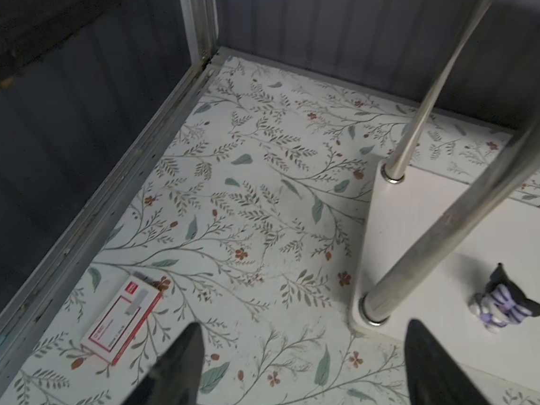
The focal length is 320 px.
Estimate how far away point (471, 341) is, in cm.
29.9
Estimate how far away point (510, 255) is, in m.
0.35
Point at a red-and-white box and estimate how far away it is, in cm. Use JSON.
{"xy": [122, 324], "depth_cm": 31.9}
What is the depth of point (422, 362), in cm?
8.0
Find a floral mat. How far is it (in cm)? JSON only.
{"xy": [266, 216], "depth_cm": 41.9}
